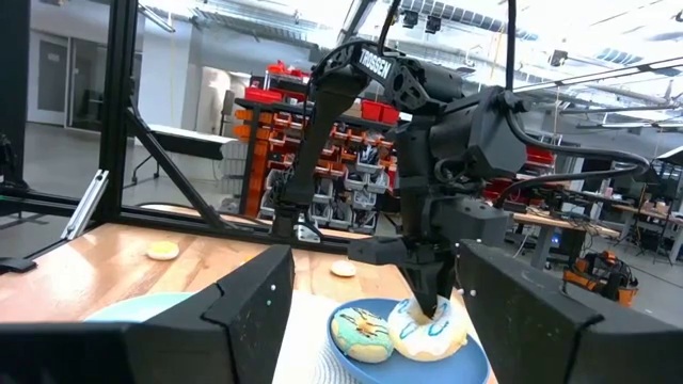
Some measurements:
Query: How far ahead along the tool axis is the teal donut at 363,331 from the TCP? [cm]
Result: About 22.8cm.
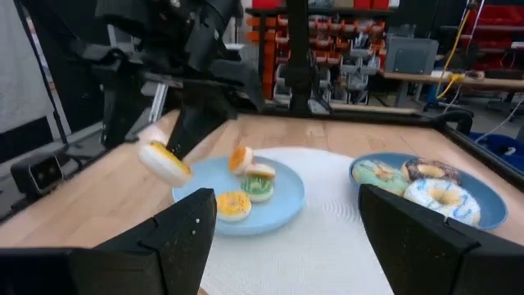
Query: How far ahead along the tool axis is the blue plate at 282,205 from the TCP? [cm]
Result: About 21.3cm.
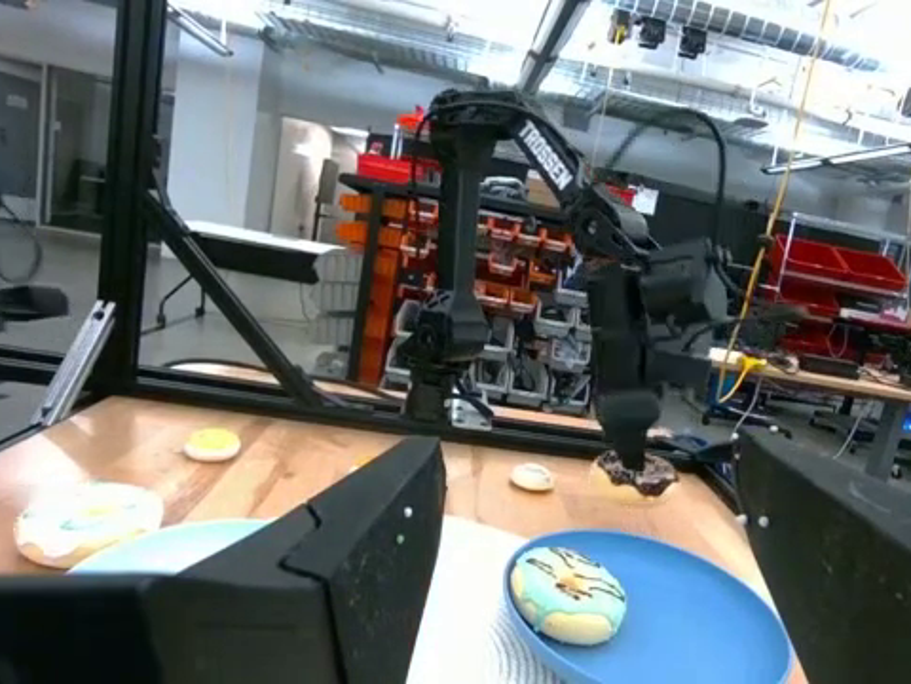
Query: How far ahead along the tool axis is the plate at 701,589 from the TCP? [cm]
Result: About 28.2cm.
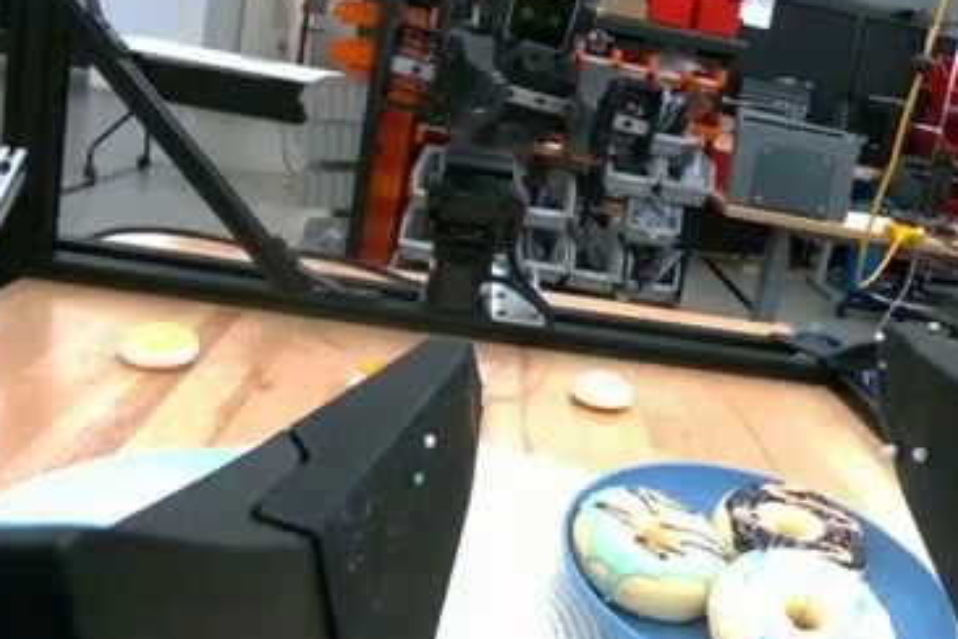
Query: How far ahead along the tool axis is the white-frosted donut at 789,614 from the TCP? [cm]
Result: About 19.1cm.
